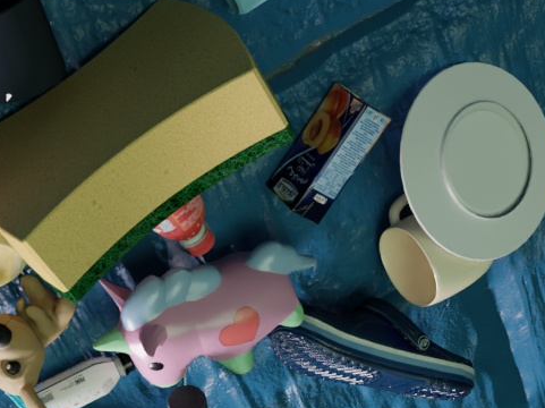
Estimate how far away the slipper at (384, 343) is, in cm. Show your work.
Edge pixels: (269, 335), (474, 375)
Physical size across the line of sight ≈ 23.4 cm
Size in the image = sqrt((474 - 269)^2 + (375 - 335)^2) = 209 px
Focal length ≈ 1040 px
Distance = focal length * physical size / size in the image = 1040 * 23.4 / 209 = 116.4 cm
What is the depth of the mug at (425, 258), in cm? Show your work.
Edge pixels: (391, 205), (483, 275)
Physical size across the line of sight ≈ 12.6 cm
Size in the image = sqrt((483 - 391)^2 + (275 - 205)^2) = 116 px
Distance = focal length * physical size / size in the image = 1040 * 12.6 / 116 = 113.0 cm
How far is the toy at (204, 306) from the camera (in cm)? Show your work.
Edge pixels: (94, 347), (299, 299)
Physical size across the line of sight ≈ 21.2 cm
Size in the image = sqrt((299 - 94)^2 + (347 - 299)^2) = 211 px
Distance = focal length * physical size / size in the image = 1040 * 21.2 / 211 = 104.5 cm
